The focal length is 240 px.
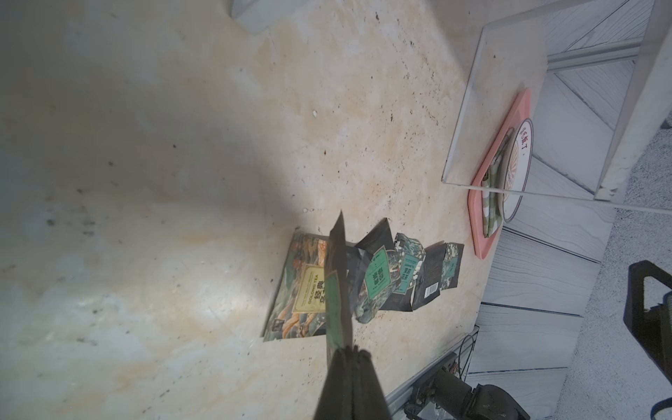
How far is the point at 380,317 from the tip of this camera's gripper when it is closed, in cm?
20.9

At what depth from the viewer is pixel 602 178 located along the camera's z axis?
0.674 feet

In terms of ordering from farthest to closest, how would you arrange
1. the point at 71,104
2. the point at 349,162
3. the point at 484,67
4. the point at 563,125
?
the point at 563,125
the point at 484,67
the point at 349,162
the point at 71,104

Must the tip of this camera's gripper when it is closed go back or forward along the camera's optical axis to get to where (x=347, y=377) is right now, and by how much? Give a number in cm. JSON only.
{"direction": "back", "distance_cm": 2.1}

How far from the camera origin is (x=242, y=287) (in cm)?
15.4

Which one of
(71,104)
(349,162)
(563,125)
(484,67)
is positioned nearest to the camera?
(71,104)

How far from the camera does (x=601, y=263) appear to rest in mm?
554

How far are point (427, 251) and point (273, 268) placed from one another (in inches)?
9.44

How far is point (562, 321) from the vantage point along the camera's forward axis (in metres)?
0.59

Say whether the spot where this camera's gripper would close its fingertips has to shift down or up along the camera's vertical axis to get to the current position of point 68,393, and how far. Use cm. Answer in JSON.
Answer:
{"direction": "down", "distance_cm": 2.1}

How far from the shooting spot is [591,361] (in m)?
0.55

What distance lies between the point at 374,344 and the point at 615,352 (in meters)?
0.63

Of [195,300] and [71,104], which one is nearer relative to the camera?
[71,104]

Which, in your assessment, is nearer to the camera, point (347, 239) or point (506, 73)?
point (347, 239)

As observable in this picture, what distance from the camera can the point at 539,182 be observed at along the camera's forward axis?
0.64 m

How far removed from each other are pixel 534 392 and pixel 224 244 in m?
0.83

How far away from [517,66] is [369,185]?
445 millimetres

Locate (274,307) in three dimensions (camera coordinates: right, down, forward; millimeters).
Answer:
(-52, 59, 175)

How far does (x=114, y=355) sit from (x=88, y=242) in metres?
0.06

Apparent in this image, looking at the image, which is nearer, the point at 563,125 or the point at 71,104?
the point at 71,104

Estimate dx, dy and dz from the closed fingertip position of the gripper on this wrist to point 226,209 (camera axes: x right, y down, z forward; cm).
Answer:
(-6.8, -5.7, 4.2)

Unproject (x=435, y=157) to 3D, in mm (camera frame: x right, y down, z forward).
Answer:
(118, -78, 302)

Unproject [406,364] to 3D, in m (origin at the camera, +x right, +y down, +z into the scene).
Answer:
(0.102, 0.216, 0.384)

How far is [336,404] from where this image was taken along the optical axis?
0.06 metres

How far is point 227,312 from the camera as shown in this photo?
5.92 inches

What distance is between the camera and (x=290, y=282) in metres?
0.18
